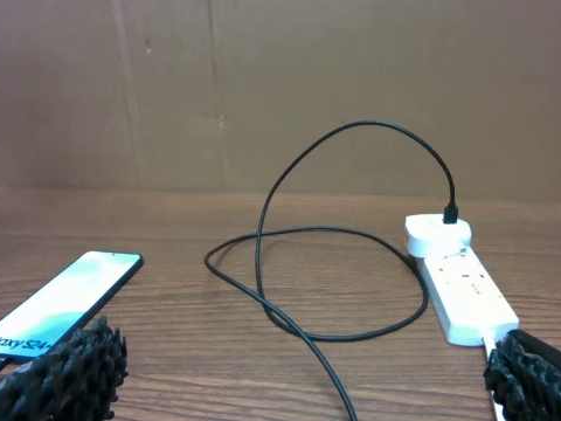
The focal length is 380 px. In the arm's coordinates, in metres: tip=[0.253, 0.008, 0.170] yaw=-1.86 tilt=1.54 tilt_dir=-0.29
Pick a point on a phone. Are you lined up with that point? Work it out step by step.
Phone: pixel (59, 309)
Where the gripper would land if it went straight down: below the image
Error right in the image ≈ -0.248 m
Error up in the image ≈ 0.211 m
Image right, in the arm's axes = (cos(yaw), sin(yaw)) = (cos(-1.86), sin(-1.86)) = (-0.285, -0.958)
Image up, in the arm's axes = (-sin(yaw), cos(yaw)) = (0.958, -0.285)
Move = error right × image right + error up × image up = -0.248 × (-0.285, -0.958) + 0.211 × (0.958, -0.285) = (0.273, 0.177) m
Target = tip + move = (0.253, 0.008) + (0.273, 0.177) = (0.526, 0.185) m
Length of the move = √(0.273² + 0.177²) = 0.325 m
Lined up (within 0.02 m)? 0.325 ≥ 0.02, so no
